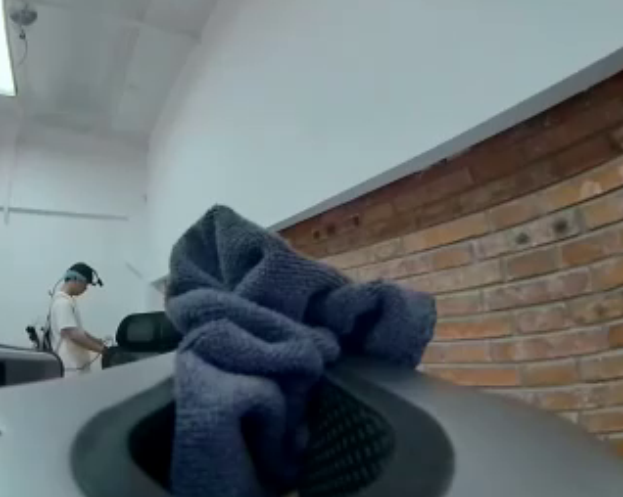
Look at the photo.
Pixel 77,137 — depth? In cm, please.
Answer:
251.8 centimetres
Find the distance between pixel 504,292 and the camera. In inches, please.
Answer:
24.9 inches
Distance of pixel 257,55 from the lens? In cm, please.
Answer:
113.4 centimetres
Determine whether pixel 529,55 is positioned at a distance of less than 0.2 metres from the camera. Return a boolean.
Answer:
false
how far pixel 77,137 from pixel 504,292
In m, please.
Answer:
3.789 metres
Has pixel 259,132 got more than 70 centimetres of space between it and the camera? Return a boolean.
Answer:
true
